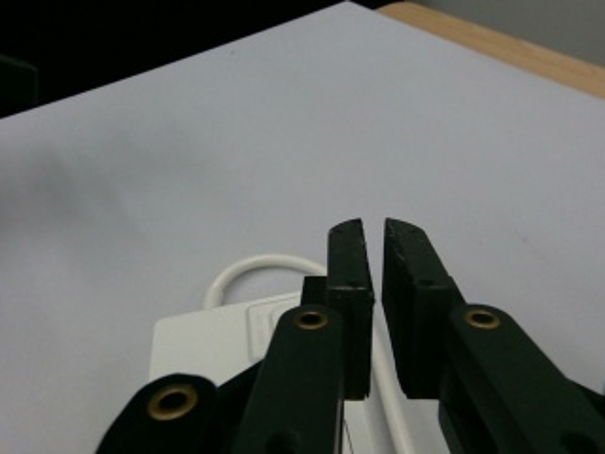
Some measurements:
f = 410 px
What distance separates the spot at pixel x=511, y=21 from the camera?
48.6 inches
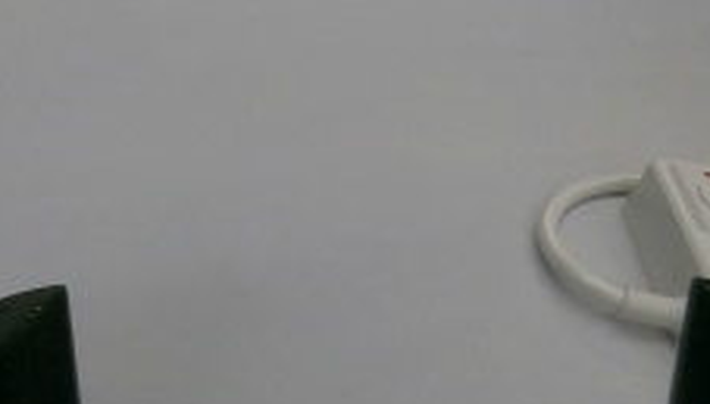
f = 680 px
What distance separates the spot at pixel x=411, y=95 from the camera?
12.2 inches
